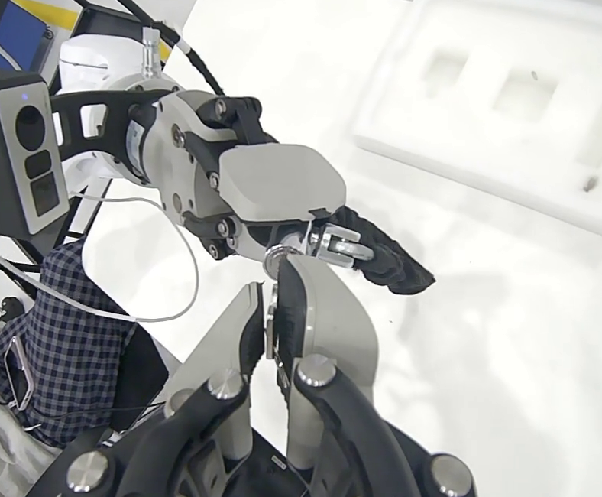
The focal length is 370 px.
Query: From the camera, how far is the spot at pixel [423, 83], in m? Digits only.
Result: 0.446
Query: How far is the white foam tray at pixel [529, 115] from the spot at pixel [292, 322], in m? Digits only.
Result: 0.412
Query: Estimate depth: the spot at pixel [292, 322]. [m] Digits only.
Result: 0.108
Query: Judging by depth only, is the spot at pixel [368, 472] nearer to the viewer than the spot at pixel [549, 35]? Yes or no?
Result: Yes
